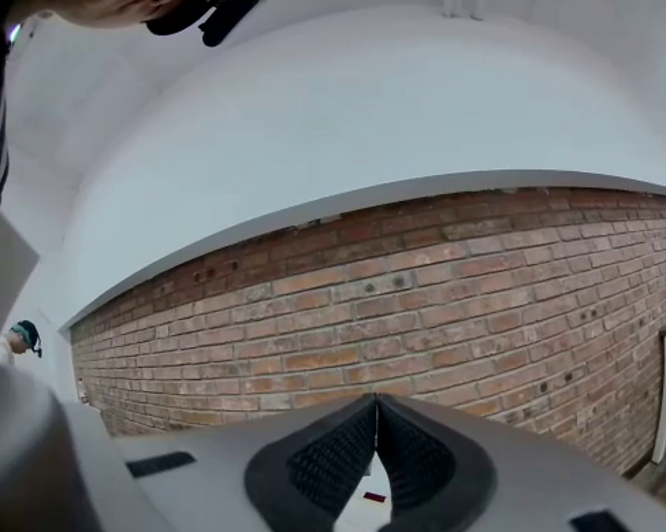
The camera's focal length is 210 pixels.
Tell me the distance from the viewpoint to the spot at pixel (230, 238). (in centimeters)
~65.7 centimeters
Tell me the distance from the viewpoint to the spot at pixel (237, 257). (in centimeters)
~73.8 centimeters
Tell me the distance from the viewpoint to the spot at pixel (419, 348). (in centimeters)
~50.1 centimeters
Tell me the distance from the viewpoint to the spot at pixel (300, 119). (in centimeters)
~64.4 centimeters
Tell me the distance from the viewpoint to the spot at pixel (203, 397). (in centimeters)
~65.1 centimeters
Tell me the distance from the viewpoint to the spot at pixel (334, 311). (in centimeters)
~59.3 centimeters
